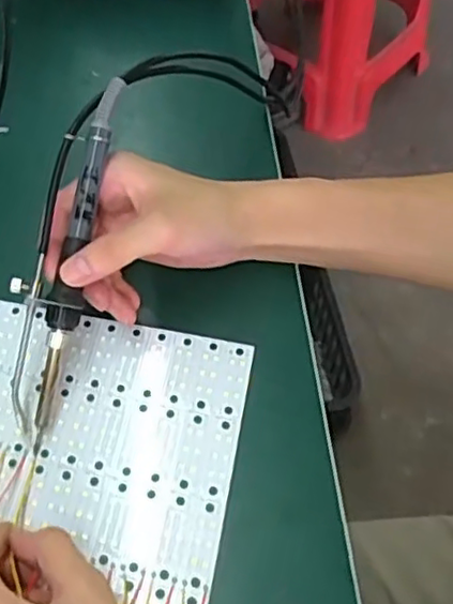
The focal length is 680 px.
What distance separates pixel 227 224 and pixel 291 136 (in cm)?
112.6

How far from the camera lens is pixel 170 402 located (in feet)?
1.304

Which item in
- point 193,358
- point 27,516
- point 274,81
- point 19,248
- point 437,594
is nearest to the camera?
point 27,516

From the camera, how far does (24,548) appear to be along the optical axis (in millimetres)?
331

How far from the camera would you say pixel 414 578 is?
0.544 m

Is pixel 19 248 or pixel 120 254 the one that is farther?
pixel 19 248

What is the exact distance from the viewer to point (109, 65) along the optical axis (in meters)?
0.548

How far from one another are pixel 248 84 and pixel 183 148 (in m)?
0.076

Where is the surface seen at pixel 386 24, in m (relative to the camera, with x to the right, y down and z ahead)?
(0.365, -0.642, 1.572)

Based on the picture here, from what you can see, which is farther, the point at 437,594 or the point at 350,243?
the point at 437,594

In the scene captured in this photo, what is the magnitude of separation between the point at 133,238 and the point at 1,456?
14.3 centimetres

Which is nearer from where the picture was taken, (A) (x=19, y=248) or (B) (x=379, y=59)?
(A) (x=19, y=248)

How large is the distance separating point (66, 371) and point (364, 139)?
4.056 ft

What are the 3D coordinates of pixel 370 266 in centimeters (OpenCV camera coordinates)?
(8.7, -2.3, 43.0)

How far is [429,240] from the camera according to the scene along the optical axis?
41.2cm

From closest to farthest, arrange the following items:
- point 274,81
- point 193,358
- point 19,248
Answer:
point 193,358
point 19,248
point 274,81

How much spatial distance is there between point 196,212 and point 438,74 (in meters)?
1.316

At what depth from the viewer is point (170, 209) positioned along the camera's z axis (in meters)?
0.375

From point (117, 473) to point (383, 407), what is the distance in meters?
0.896

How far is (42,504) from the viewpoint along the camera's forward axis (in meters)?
0.366

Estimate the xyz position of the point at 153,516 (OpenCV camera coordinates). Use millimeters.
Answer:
(-39, 112, 366)

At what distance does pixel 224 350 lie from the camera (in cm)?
41.4

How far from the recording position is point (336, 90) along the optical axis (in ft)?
4.746
